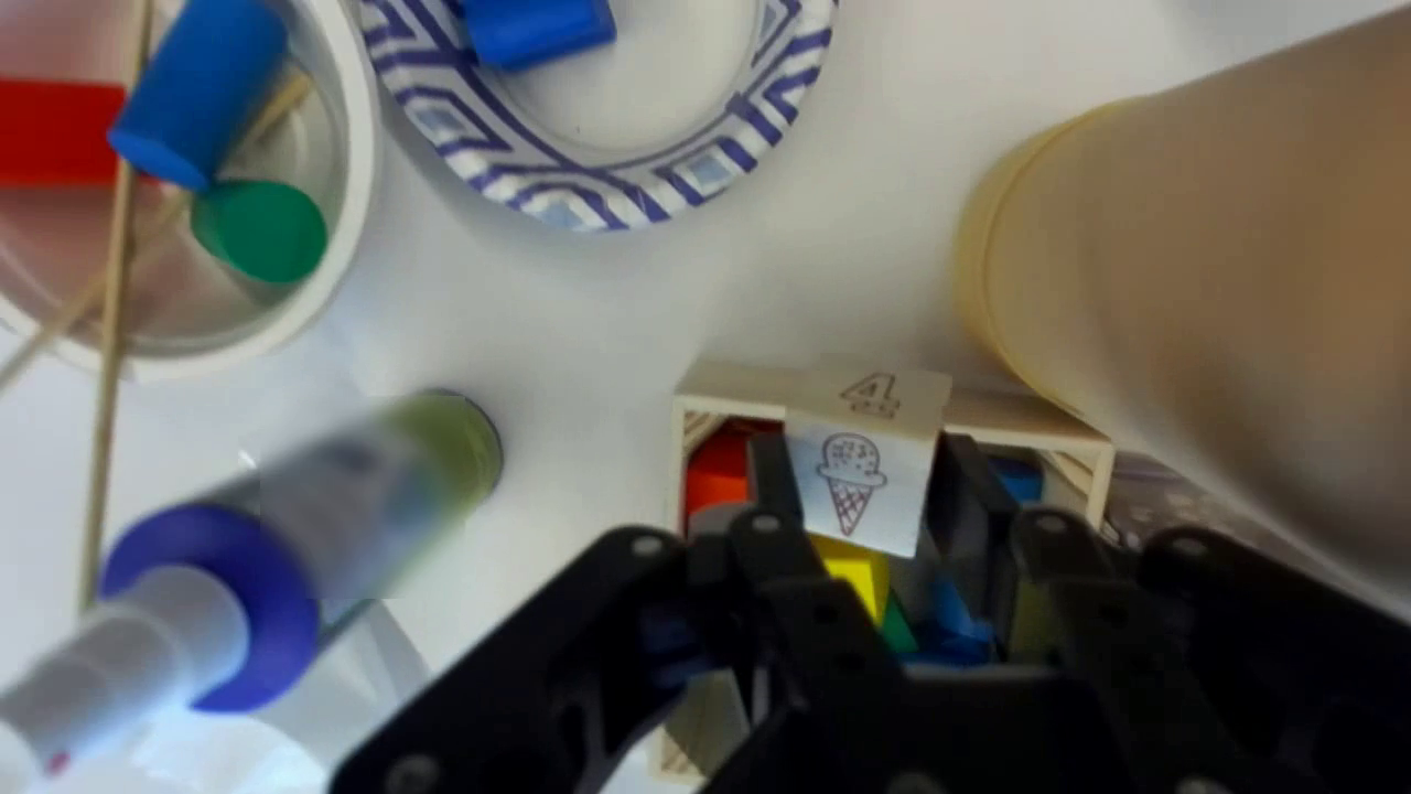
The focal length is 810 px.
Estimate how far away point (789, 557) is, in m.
0.12
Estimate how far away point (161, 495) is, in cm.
32.5
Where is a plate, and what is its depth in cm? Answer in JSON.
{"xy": [604, 139], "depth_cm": 27.9}
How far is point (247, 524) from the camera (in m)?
0.18
